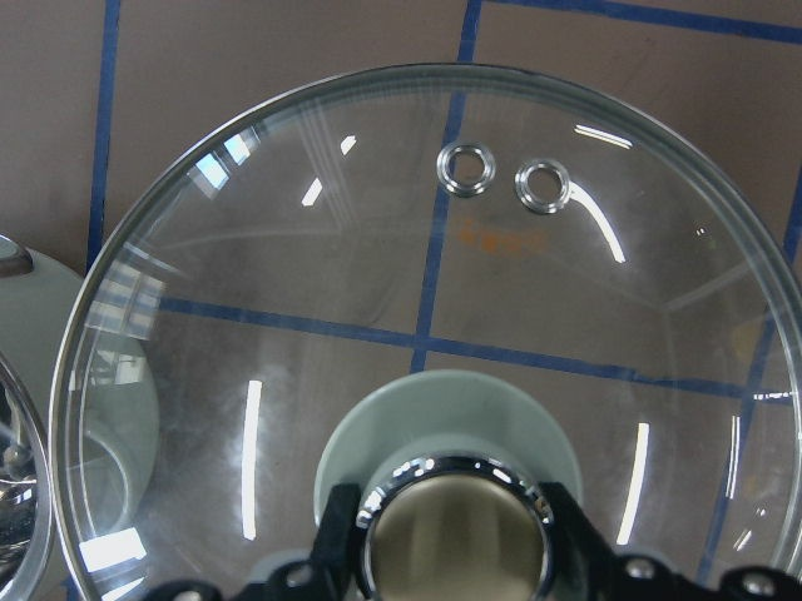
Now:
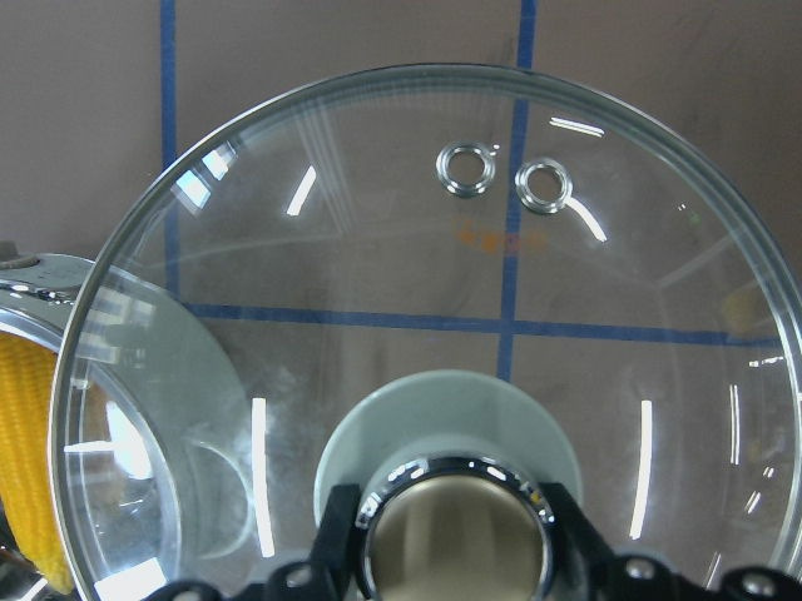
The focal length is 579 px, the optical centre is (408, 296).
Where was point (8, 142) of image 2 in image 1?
out of view
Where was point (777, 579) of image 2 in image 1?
on the gripper
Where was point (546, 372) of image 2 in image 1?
hidden
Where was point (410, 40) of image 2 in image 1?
[350, 51]
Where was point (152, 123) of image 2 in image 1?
[88, 103]
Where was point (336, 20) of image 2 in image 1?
[280, 23]
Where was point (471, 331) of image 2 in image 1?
[386, 343]
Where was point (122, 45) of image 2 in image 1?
[65, 23]
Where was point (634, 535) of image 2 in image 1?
hidden
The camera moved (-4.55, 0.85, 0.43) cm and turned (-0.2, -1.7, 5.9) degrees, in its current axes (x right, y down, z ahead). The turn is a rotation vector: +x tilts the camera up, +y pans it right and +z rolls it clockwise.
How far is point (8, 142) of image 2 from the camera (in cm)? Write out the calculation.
In image 1: out of view, so can't triangulate
Depth ~ 41.4 cm
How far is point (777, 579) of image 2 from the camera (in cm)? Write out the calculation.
In image 1: it moves with the camera, so can't triangulate
Depth ~ 10.2 cm
